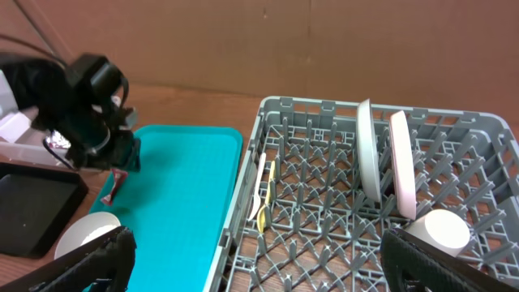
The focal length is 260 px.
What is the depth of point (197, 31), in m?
0.67
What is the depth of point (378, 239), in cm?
47.0
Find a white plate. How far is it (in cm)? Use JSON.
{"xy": [366, 138], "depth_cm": 39.2}
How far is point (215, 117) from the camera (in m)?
0.73
